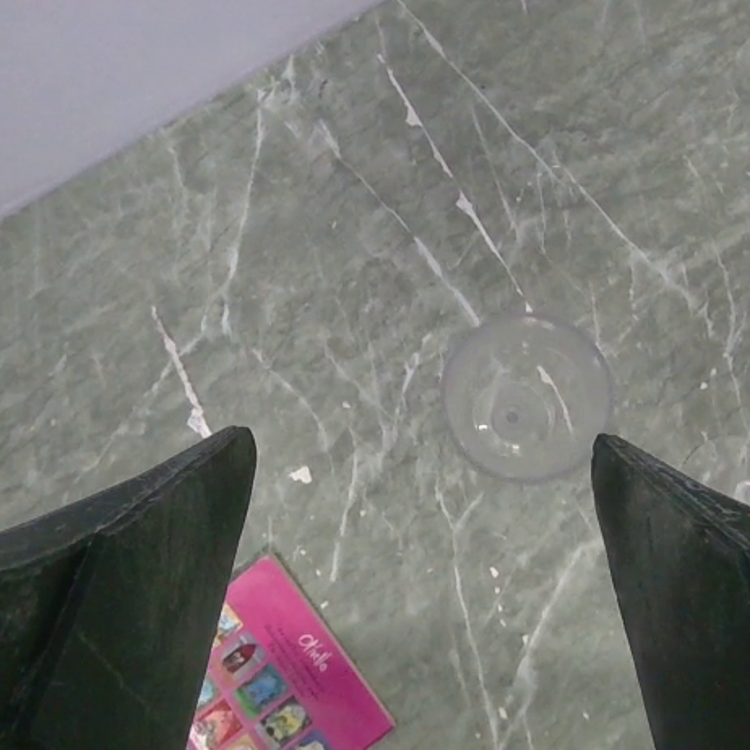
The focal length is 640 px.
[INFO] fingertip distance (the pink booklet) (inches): 12.3
